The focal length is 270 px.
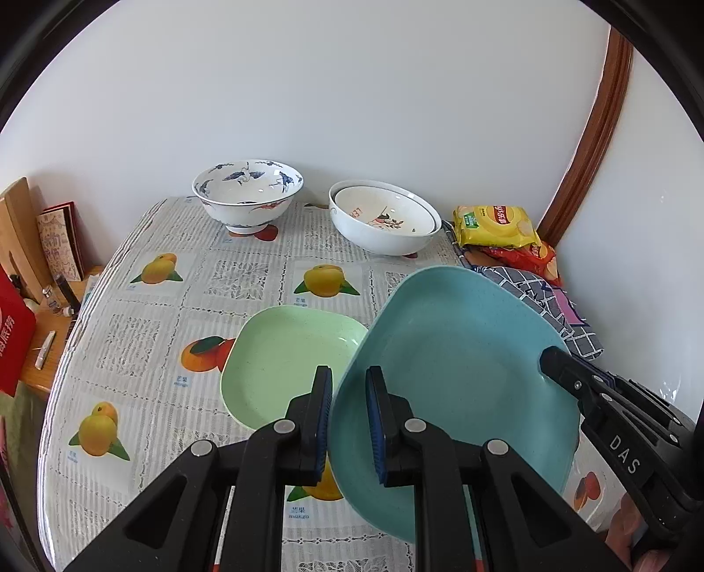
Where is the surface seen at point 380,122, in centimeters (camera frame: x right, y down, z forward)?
(6.2, -34.5, 42.3)

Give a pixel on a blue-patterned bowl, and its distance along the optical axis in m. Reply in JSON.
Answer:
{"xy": [249, 194], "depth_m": 0.443}

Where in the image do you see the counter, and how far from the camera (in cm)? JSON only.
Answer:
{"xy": [145, 335], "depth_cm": 25.3}

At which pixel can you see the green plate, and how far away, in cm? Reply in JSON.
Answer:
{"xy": [282, 352], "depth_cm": 27.4}

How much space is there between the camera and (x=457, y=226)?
1.640ft

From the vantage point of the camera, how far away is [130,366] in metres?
0.224

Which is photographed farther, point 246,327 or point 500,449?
point 246,327

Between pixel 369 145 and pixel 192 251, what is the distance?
37.1 cm

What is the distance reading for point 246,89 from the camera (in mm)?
340

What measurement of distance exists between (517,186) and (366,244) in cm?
46.7

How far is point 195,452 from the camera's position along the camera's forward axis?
0.061 metres

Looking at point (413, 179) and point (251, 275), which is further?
point (413, 179)

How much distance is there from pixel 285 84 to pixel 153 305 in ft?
1.372

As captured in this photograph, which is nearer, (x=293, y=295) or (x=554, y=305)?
(x=293, y=295)

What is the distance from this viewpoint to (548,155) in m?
0.460

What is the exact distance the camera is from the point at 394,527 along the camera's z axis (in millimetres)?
82

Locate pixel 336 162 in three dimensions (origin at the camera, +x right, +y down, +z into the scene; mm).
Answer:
(-22, -279, 473)

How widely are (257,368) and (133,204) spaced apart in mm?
522

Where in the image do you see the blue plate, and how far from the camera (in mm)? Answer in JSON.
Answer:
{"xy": [458, 365], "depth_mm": 144}

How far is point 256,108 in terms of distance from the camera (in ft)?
1.220

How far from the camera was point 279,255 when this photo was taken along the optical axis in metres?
0.387
